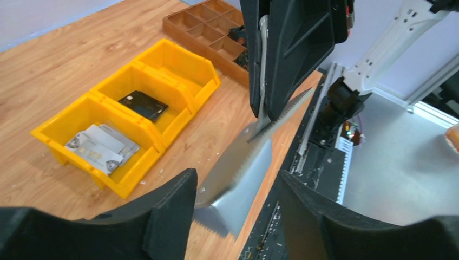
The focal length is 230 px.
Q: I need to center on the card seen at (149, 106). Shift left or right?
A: left
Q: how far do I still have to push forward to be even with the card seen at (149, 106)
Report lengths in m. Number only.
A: 0.299
